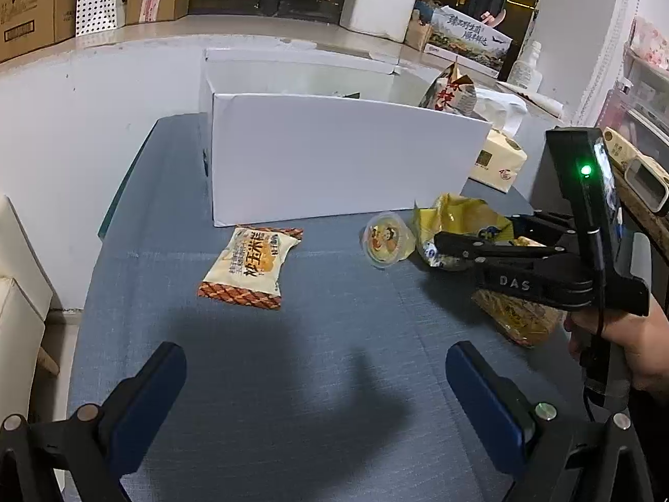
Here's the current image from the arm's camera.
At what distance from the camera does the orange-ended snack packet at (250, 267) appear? Approximately 8.6 in.
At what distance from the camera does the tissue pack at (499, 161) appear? Approximately 15.9 in.
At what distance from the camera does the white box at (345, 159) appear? Approximately 10.1 in.
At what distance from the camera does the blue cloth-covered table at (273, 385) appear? Approximately 7.1 in.
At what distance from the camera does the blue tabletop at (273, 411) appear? Approximately 6.6 in.
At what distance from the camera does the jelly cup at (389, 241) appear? Approximately 10.2 in.
